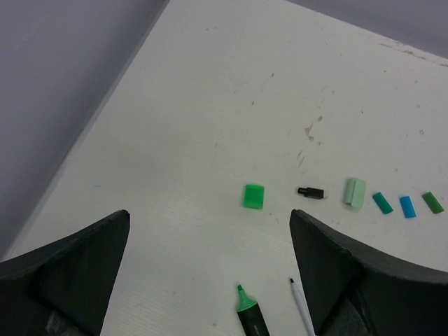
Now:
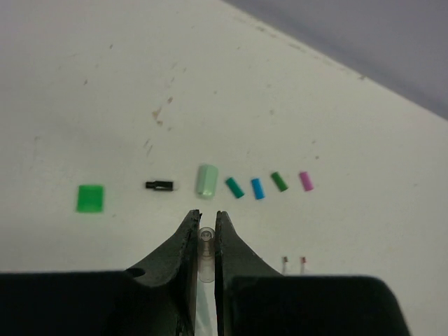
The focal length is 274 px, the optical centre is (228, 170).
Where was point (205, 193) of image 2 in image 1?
[353, 205]
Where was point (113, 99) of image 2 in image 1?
[273, 116]
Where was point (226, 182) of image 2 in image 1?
[373, 196]
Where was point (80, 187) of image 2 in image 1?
[246, 186]
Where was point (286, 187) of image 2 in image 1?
[441, 210]
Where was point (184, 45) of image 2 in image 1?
[333, 71]
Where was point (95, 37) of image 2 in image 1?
[261, 68]
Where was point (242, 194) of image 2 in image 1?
[390, 210]
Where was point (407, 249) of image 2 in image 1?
out of view
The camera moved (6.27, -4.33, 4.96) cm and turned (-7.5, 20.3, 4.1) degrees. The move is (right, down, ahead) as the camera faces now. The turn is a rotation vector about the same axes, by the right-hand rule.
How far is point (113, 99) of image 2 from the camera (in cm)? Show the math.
Match in image 1: (273, 116)
Lens distortion: small
Corrected for the turn = (273, 116) rotated by (7.5, -20.3, -4.1) degrees = (169, 77)
Parallax in x = 169 - 113 = 56 px
Pixels from centre = 169 - 228 = -59 px
Depth = (focal length * move right - pixels from centre * move ahead) / parallax = (274 * 6.27 - (-59) * 4.96) / 56 = (1717.98 - (-292.64)) / 56 = 2010.62 / 56 = 35.9 cm
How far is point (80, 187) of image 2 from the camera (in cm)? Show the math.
Match in image 1: (246, 186)
Lens distortion: small
Corrected for the turn = (246, 186) rotated by (7.5, -20.3, -4.1) degrees = (146, 152)
Parallax in x = 146 - 80 = 66 px
Pixels from centre = 146 - 228 = -82 px
Depth = (focal length * move right - pixels from centre * move ahead) / parallax = (274 * 6.27 - (-82) * 4.96) / 66 = (1717.98 - (-406.72)) / 66 = 2124.7 / 66 = 32.2 cm
